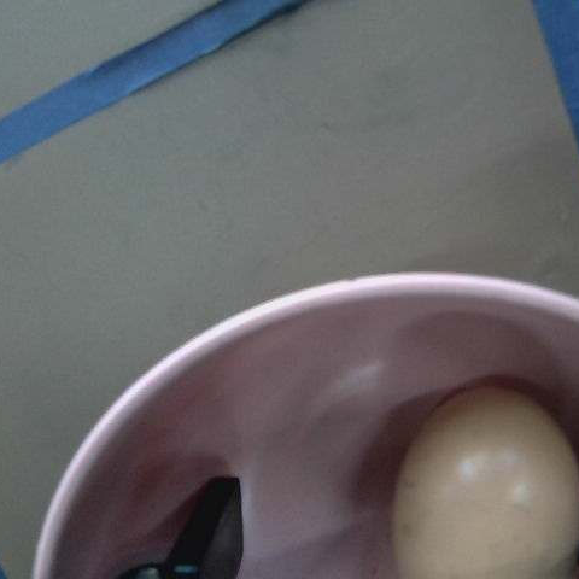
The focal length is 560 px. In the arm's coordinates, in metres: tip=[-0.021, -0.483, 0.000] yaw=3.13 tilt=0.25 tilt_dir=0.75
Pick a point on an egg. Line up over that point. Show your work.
Egg: pixel (489, 503)
Spot straight below the gripper: (405, 491)
Gap right in the image ≈ 0.021 m
Gap up in the image ≈ 0.025 m, ignoring height (the point only appears below the landing spot because of the viewpoint)
Image right, in the arm's axes = (cos(yaw), sin(yaw)) = (cos(3.13), sin(3.13)) = (-1.000, 0.012)
Image up, in the arm's axes = (-sin(yaw), cos(yaw)) = (-0.012, -1.000)
Move = gap right * image right + gap up * image up = 0.021 * (-1.000, 0.012) + 0.025 * (-0.012, -1.000) = (-0.021, -0.025) m
Target = tip + move = (-0.021, -0.483) + (-0.021, -0.025) = (-0.042, -0.508) m
Length of the move = sqrt((-0.021)^2 + (-0.025)^2) = 0.033 m
Lined up before the move (within 0.02 m)? 0.033 >= 0.02, so no
